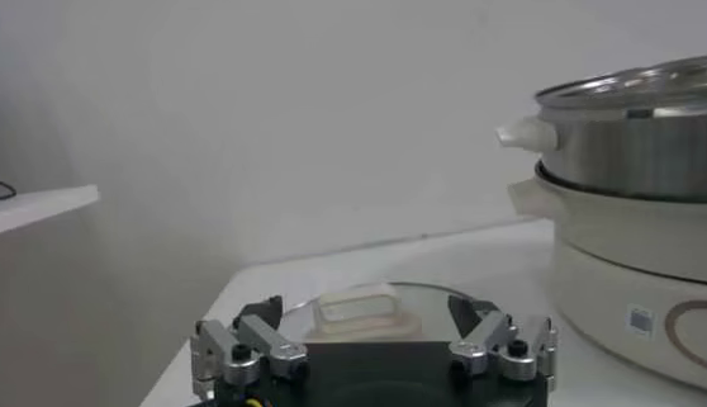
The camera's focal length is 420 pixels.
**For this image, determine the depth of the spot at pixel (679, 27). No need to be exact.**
0.60 m

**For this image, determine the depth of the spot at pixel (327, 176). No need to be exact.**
0.69 m

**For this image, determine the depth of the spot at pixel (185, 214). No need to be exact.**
0.73 m

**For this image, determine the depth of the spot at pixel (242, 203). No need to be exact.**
0.71 m

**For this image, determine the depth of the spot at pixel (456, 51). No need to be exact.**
0.63 m

